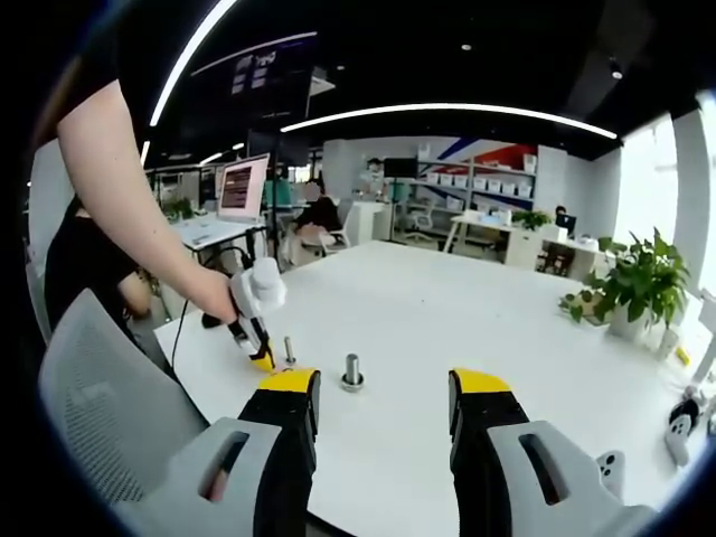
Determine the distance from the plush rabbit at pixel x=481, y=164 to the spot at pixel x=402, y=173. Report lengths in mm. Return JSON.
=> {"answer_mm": null}
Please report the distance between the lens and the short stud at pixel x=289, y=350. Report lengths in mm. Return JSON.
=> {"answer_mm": 377}
